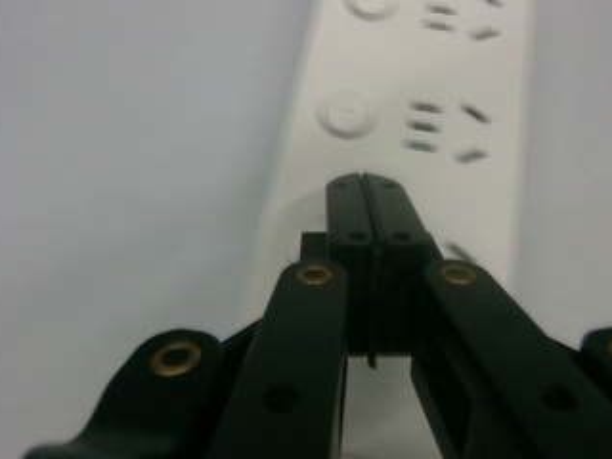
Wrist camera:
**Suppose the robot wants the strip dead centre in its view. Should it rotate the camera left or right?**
right

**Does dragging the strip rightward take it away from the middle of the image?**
yes

